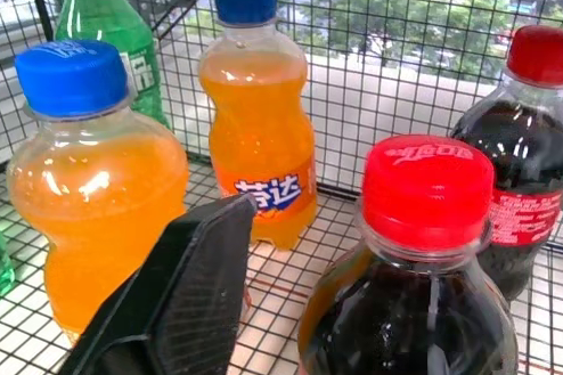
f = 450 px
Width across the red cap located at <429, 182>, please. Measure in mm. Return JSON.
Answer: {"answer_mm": 28}
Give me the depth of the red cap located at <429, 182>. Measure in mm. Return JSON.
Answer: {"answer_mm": 93}
